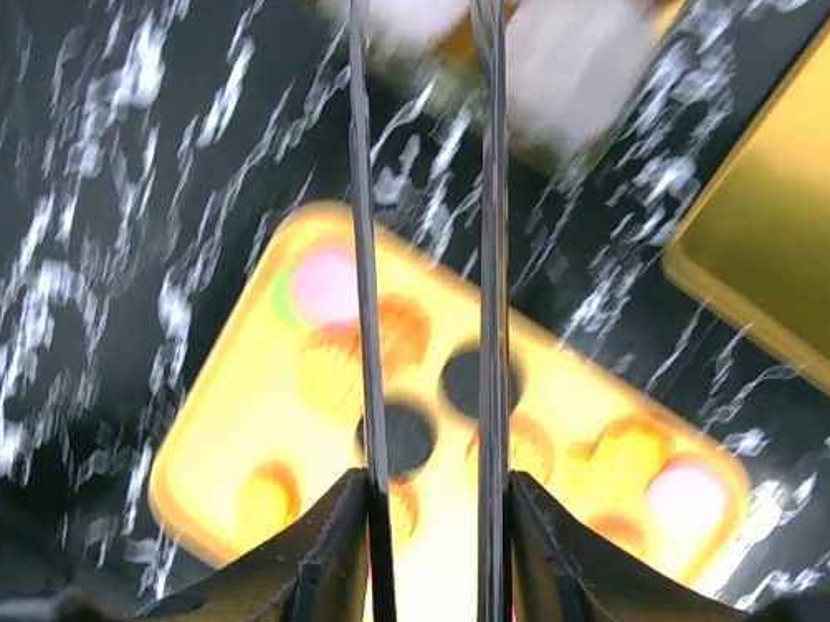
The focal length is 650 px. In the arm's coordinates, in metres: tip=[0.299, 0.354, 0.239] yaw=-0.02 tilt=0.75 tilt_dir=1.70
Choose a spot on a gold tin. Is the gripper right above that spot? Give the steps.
Gold tin: pixel (822, 242)
Where the gripper would land: (495, 381)
Error right in the picture ≈ 0.173 m
Error up in the picture ≈ 0.075 m
Picture right, in the arm's axes = (cos(yaw), sin(yaw)) = (cos(-0.02), sin(-0.02)) = (1.000, -0.020)
Picture up, in the arm's axes = (-sin(yaw), cos(yaw)) = (0.020, 1.000)
Move = error right × picture right + error up × picture up = 0.173 × (1.000, -0.020) + 0.075 × (0.020, 1.000) = (0.174, 0.072) m
New position = tip + move = (0.299, 0.354) + (0.174, 0.072) = (0.473, 0.426) m
Length of the move = √(0.174² + 0.072²) = 0.188 m
Lined up (within 0.02 m)? 0.188 ≥ 0.02, so no
